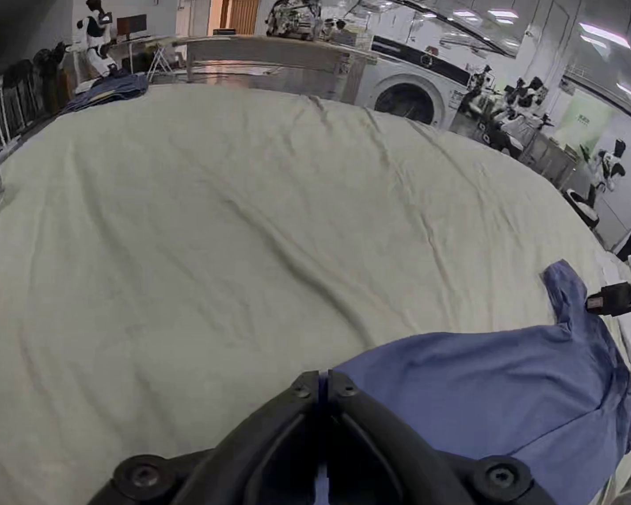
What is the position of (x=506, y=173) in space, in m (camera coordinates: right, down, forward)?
(0.597, -0.256, 0.618)

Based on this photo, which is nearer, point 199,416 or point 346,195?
point 199,416

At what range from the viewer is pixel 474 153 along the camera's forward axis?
65.0 cm

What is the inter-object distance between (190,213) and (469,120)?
21.517ft

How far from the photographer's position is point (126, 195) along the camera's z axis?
0.25 meters

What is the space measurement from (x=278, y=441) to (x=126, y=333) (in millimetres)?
170

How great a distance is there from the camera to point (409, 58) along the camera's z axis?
37.66 inches

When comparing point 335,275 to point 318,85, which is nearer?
point 335,275

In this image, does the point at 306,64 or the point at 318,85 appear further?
the point at 318,85

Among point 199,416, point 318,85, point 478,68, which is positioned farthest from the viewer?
point 478,68

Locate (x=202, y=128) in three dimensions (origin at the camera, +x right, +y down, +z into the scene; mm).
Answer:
(-209, -231, 402)

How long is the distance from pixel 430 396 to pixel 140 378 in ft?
0.69

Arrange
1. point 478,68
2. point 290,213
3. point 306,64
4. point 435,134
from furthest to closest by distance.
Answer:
point 478,68, point 306,64, point 435,134, point 290,213

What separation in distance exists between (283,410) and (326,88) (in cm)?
140.8

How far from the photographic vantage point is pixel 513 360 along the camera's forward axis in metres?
0.17

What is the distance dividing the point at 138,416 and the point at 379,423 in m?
0.17

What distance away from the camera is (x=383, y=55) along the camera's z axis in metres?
0.96

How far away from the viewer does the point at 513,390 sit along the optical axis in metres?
0.15

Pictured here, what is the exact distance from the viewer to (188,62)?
0.93 m

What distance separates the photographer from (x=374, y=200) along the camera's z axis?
13.35 inches

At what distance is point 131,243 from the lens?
0.21m

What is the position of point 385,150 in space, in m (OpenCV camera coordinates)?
(0.142, -0.208, 0.472)

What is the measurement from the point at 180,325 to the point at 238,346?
2.00 inches
